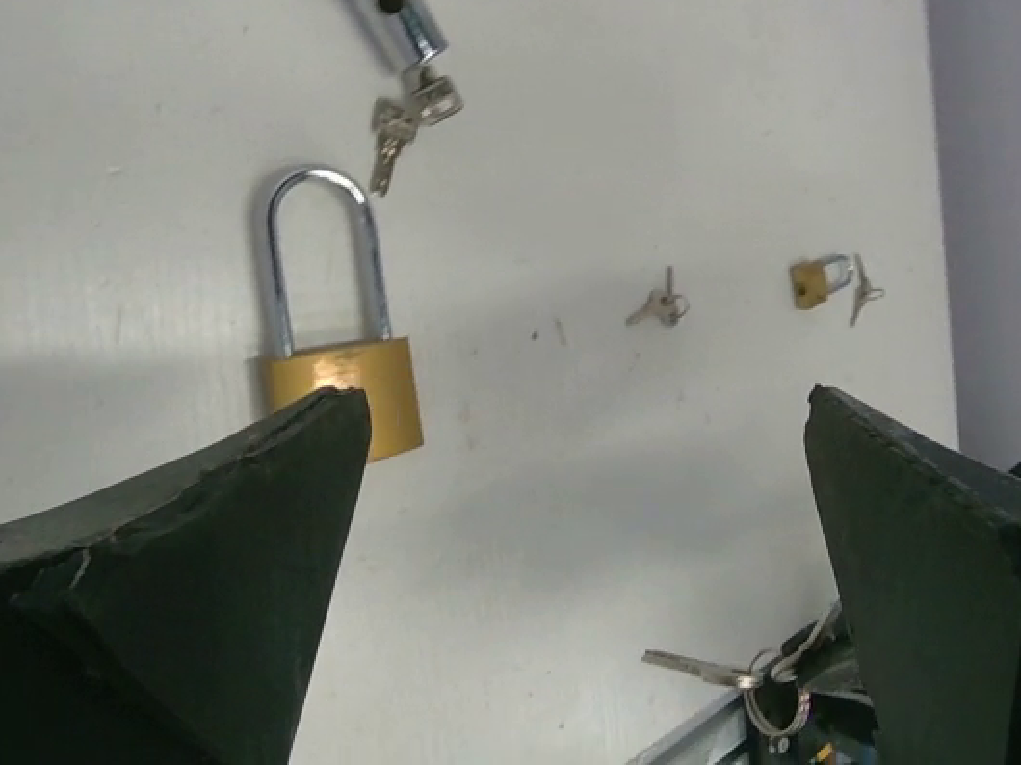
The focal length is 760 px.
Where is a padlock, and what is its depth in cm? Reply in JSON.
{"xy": [374, 365], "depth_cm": 28.9}
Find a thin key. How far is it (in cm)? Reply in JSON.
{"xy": [729, 677], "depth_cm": 45.6}
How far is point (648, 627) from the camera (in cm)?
41.0
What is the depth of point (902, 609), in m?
0.101
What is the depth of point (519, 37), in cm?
36.3
